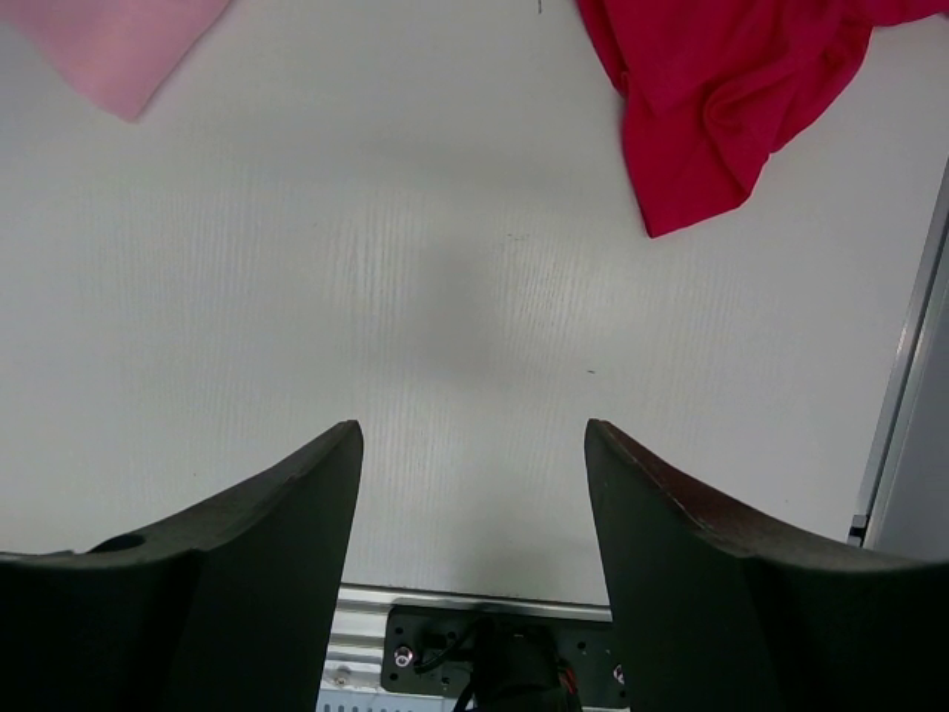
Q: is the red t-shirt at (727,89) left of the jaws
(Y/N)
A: N.
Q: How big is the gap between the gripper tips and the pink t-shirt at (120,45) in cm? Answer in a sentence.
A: Right now, the pink t-shirt at (120,45) is 35.5 cm from the gripper tips.
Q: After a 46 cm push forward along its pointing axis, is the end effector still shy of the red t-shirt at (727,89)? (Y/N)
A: N.
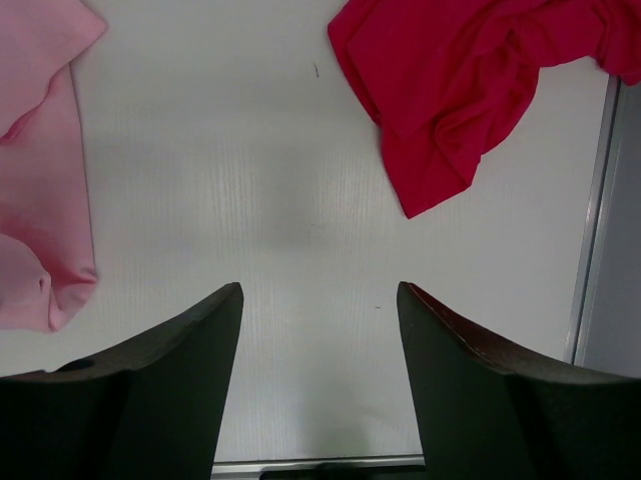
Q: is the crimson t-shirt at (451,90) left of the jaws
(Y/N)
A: N.
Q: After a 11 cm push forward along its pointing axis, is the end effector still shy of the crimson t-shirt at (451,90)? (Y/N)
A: Y.
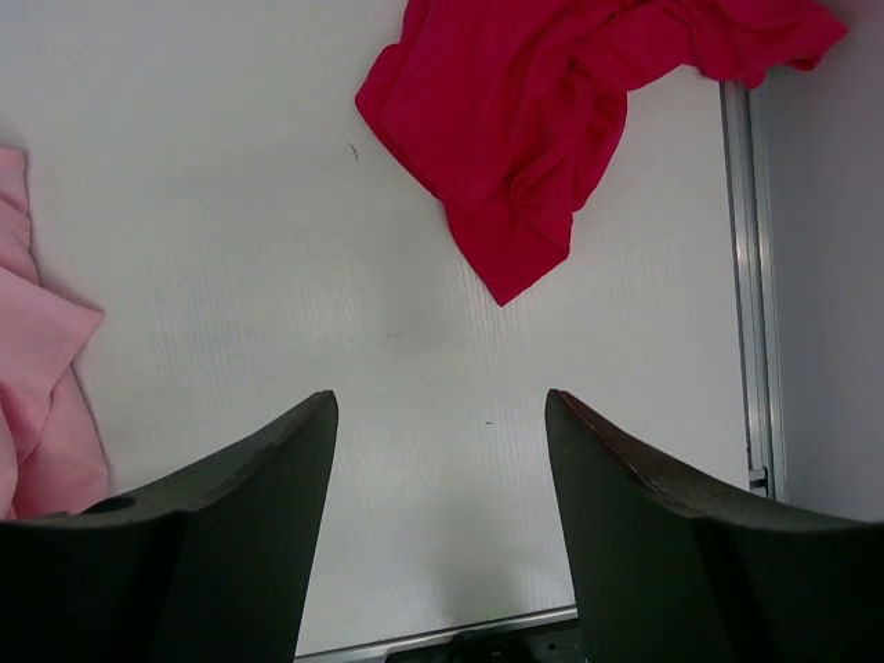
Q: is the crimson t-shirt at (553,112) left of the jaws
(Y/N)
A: N.
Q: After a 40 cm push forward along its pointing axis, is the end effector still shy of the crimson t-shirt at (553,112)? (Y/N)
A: N.
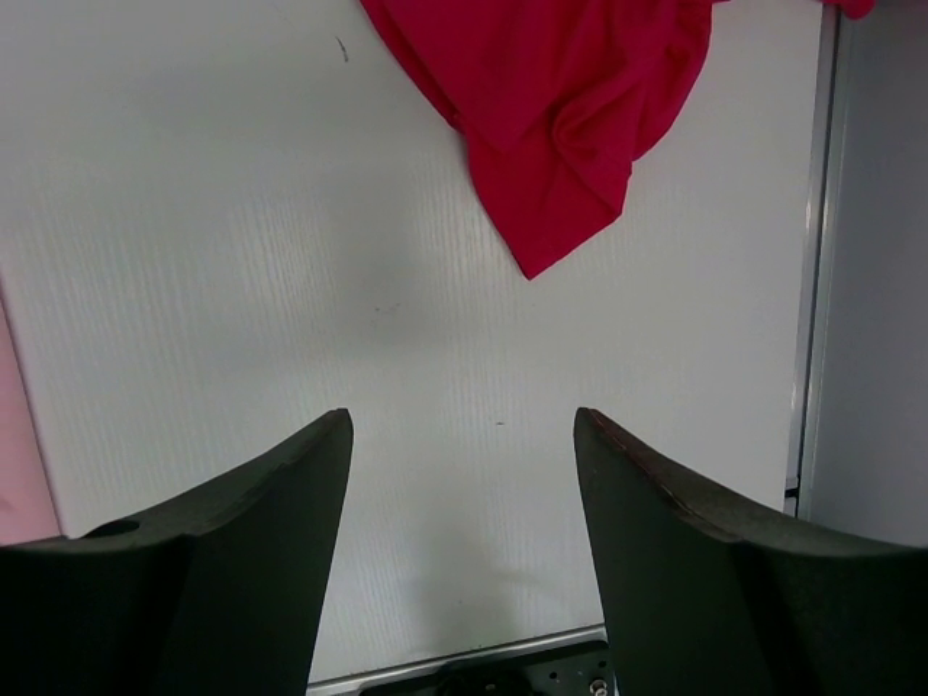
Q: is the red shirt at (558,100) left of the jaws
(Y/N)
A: N.
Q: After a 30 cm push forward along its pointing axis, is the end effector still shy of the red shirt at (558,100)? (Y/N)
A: N.
